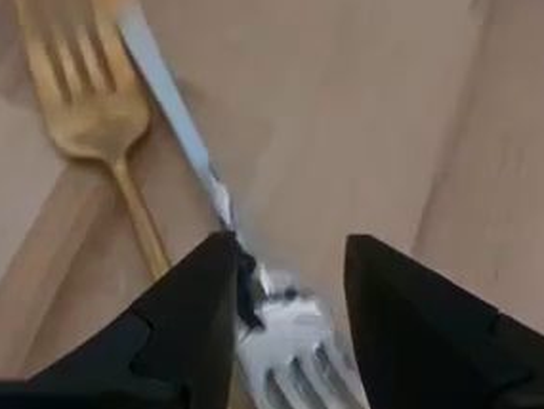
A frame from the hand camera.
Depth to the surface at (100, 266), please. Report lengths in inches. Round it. The surface at (100, 266) is at a depth of 6 in.
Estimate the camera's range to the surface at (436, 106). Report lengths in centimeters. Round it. The z-distance from the camera to the surface at (436, 106) is 18 cm.
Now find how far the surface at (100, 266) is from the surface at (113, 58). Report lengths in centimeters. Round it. Measured point to point, the surface at (113, 58) and the surface at (100, 266) are 6 cm apart.
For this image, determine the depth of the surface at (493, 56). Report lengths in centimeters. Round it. From the lens, the surface at (493, 56) is about 19 cm away.
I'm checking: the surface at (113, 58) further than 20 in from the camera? Nope.
